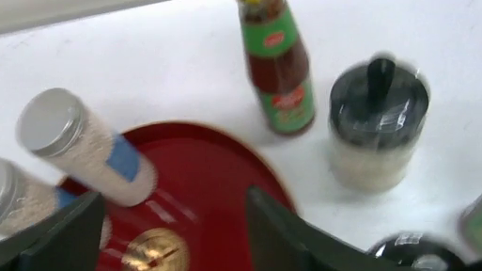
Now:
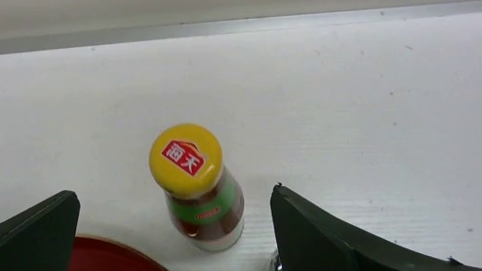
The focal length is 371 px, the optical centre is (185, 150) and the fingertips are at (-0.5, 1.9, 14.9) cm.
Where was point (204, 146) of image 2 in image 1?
out of view
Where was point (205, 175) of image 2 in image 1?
out of view
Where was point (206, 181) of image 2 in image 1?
out of view
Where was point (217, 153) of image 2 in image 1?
out of view
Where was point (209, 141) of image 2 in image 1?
out of view
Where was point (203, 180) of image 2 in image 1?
out of view
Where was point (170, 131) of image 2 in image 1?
out of view
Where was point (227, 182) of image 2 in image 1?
[289, 13]
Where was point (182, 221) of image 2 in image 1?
[253, 57]
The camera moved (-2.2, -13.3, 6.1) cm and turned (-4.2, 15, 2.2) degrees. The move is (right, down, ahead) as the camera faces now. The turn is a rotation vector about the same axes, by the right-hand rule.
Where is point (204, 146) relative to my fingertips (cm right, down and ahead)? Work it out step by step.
Same point in image 1: out of view, so can't triangulate
Estimated depth ≈ 16.4 cm
Right of the camera = (x − centre x) × depth ÷ focal length = (204 − 185) × 16.4 ÷ 371 = 0.8 cm
Down from the camera = (y − centre y) × depth ÷ focal length = (146 − 150) × 16.4 ÷ 371 = -0.2 cm
From the fingertips = (right, down, depth) − fingertips = (0.8, -0.2, 16.4) − (-0.5, 1.9, 14.9) = (1.3, -2.1, 1.5) cm
Would the fingertips close on that exact spot? no
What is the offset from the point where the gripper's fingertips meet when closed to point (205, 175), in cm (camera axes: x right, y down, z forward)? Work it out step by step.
Same point in image 1: out of view, so can't triangulate
Estimated depth ≈ 16.2 cm
Right of the camera = (x − centre x) × depth ÷ focal length = (205 − 185) × 16.2 ÷ 371 = 0.9 cm
Down from the camera = (y − centre y) × depth ÷ focal length = (175 − 150) × 16.2 ÷ 371 = 1.1 cm
From the fingertips = (right, down, depth) − fingertips = (0.9, 1.1, 16.2) − (-0.5, 1.9, 14.9) = (1.4, -0.8, 1.3) cm
Would the fingertips close on that exact spot? maybe
